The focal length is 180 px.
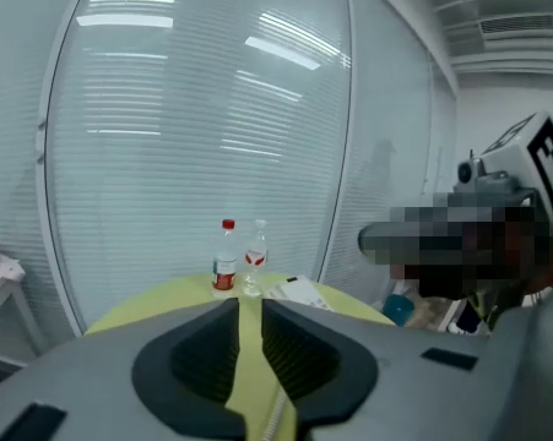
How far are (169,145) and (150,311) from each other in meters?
0.474

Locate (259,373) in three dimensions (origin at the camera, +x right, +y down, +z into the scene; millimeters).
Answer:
(-24, 299, 306)

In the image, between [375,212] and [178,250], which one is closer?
[178,250]

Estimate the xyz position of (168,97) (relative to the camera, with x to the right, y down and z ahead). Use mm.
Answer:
(-310, -367, 420)

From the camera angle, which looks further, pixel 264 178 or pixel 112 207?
pixel 264 178

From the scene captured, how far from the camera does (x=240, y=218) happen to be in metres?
0.668

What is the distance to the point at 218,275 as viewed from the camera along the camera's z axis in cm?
47.3

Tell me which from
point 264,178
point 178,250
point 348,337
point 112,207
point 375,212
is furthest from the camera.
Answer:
point 375,212

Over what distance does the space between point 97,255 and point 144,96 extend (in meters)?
0.532

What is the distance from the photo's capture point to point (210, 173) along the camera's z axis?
1.844 ft

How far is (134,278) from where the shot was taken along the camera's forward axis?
1.709 ft

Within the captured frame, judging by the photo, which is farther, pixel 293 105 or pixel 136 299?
pixel 293 105

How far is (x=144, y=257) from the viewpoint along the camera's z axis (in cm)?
52.3

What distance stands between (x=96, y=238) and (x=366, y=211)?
123.5 centimetres

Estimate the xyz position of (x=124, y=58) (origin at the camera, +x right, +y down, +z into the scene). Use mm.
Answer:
(-423, -473, 308)

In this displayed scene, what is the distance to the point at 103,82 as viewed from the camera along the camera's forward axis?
0.303m

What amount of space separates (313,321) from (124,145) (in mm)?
611

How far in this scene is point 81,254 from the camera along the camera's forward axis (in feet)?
1.327

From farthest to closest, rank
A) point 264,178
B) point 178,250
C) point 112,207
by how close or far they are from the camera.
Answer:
point 264,178, point 178,250, point 112,207

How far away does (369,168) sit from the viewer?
93.4cm

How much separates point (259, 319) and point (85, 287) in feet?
2.036

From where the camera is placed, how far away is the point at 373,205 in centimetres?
104.4

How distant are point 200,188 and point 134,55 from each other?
473 millimetres
